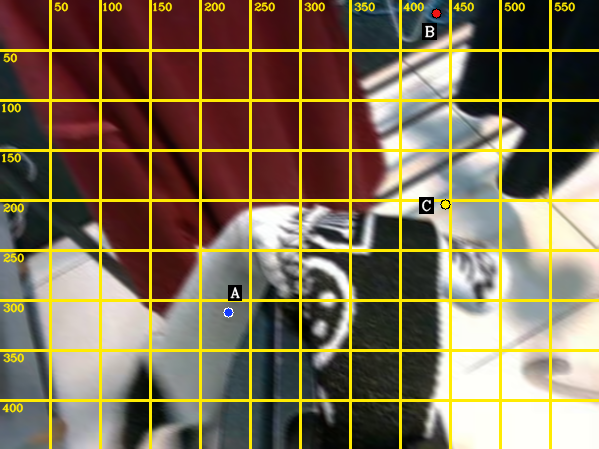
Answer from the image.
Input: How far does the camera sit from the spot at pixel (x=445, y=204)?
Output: 969 mm
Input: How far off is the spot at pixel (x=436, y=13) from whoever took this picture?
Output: 1209 mm
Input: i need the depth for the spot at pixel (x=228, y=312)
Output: 113 mm
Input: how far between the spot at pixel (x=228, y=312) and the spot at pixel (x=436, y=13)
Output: 1281 mm
